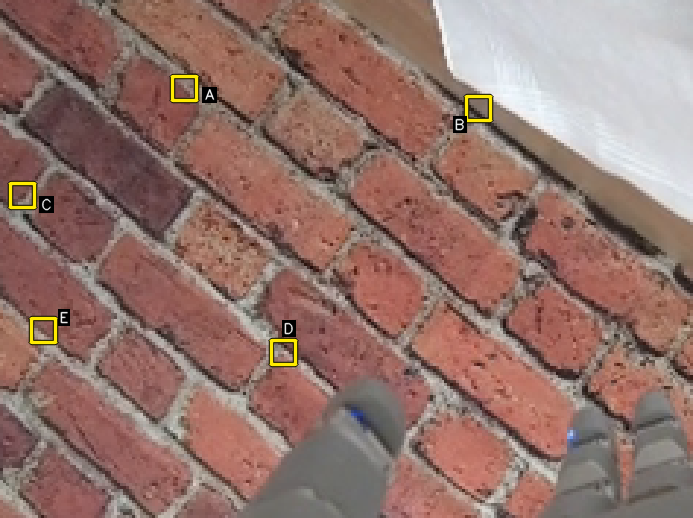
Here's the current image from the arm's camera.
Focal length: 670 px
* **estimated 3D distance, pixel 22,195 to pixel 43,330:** 4.9 inches.
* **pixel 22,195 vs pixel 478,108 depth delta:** 5.7 inches.
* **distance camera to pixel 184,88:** 29.2 inches.
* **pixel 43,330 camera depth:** 30.3 inches.
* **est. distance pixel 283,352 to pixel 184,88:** 10.1 inches.
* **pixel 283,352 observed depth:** 26.9 inches.
